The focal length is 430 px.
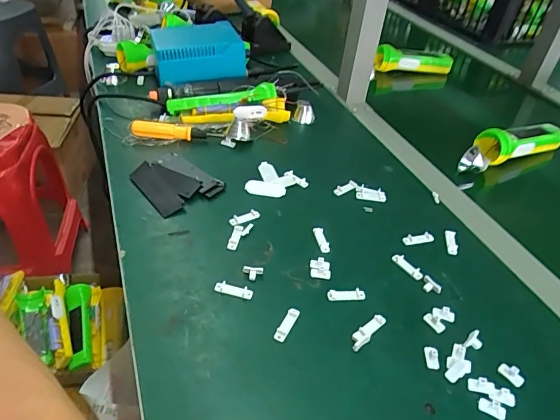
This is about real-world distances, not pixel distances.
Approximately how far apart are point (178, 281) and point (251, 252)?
85 mm

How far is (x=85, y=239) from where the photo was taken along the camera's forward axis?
160.4 cm

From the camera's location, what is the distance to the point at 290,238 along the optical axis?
1.600 feet

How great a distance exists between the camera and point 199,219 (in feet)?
1.629

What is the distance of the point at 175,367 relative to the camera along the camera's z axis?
0.350 metres

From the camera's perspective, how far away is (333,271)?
1.490ft

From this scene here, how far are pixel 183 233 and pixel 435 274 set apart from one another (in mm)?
279

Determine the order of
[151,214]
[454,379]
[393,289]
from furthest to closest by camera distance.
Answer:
[151,214], [393,289], [454,379]

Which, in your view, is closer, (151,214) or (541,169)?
(151,214)

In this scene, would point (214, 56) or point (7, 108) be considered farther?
point (7, 108)

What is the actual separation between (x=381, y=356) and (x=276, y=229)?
187mm

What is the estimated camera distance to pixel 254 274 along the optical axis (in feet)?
1.419

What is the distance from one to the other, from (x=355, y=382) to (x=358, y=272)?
12.7 centimetres

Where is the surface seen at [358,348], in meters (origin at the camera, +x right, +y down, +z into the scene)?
(0.069, 0.123, 0.380)

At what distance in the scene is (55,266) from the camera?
4.185 feet

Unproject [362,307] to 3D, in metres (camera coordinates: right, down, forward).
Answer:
(0.081, 0.095, 0.419)

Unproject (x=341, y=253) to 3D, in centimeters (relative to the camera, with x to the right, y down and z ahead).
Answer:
(6.9, 4.9, 48.0)

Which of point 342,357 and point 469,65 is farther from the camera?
point 469,65

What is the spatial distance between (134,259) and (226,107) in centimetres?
30.4

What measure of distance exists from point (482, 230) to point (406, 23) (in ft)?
4.142

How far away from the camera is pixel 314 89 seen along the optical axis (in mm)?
724

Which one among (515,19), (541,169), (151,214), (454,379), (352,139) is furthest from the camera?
(515,19)

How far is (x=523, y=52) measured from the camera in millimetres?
1202
